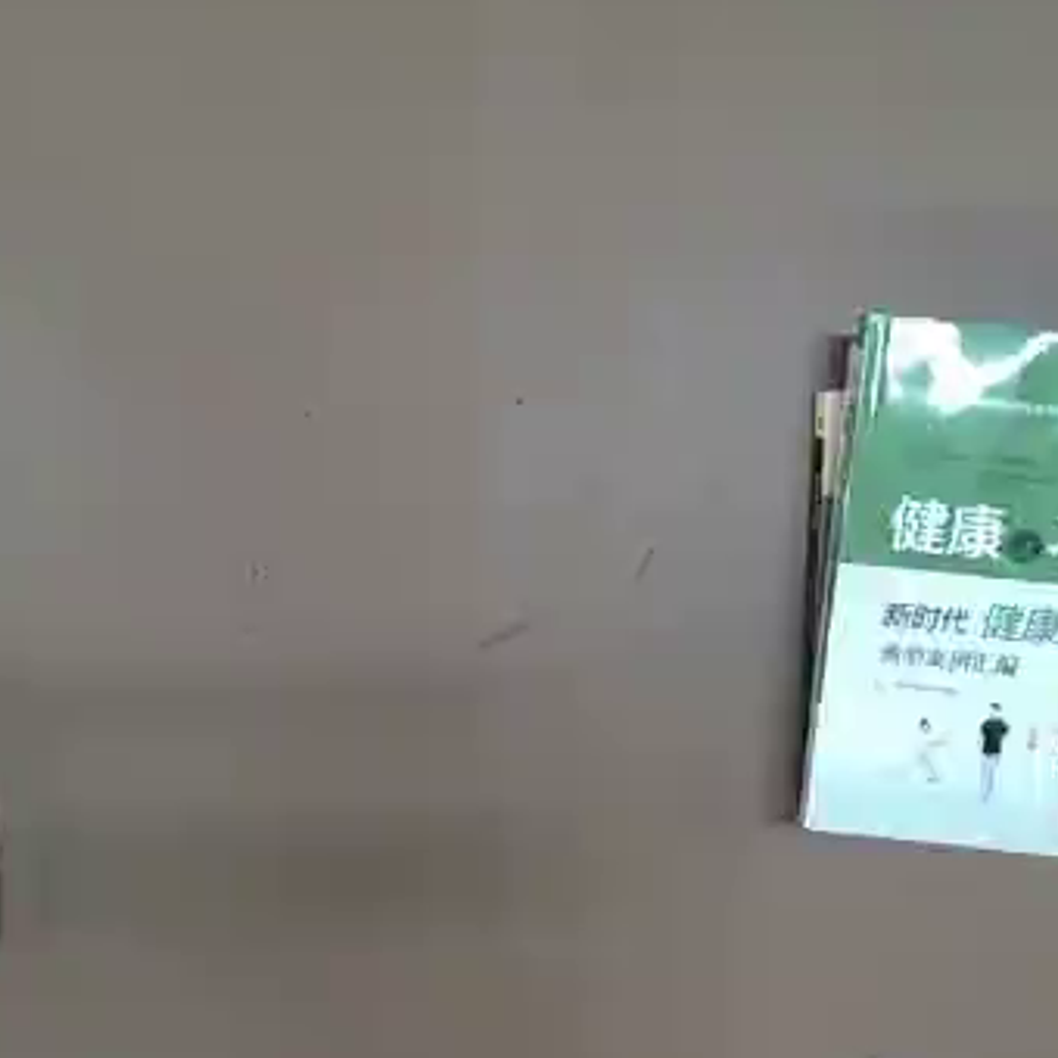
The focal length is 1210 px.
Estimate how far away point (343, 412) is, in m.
0.583
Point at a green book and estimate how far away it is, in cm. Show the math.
Location: (1015, 589)
Edges: (982, 847), (1039, 331)
Size in the image = √((1039 − 982)² + (847 − 331)²) = 519 px
Actual size ≈ 23.9 cm
Distance = focal length × actual size / size in the image = 1210 × 23.9 / 519 = 55.7 cm
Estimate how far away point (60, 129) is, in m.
0.568
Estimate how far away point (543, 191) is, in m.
0.569
